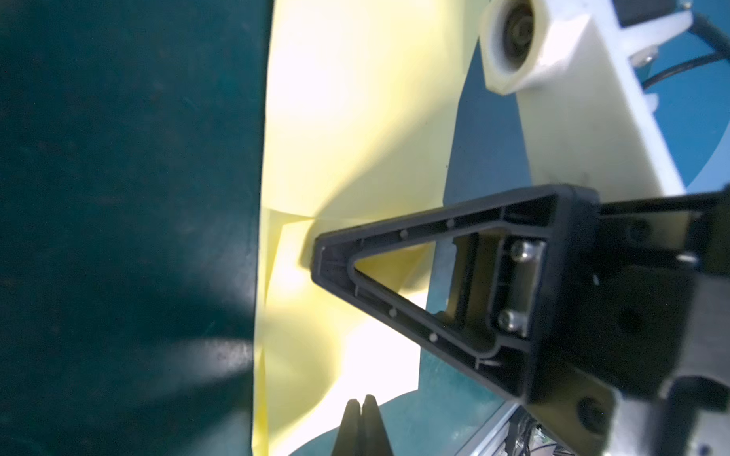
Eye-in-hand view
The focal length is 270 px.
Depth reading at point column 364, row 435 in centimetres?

6.9 centimeters

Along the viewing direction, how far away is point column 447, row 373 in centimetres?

19.1 centimeters

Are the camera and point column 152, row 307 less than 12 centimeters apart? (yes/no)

Yes

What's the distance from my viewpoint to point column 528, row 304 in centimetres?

8.3 centimeters

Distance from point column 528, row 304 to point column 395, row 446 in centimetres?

13.7 centimeters

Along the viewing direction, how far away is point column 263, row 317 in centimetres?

9.3 centimeters

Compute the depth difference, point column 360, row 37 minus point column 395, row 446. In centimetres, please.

-6.6 centimeters

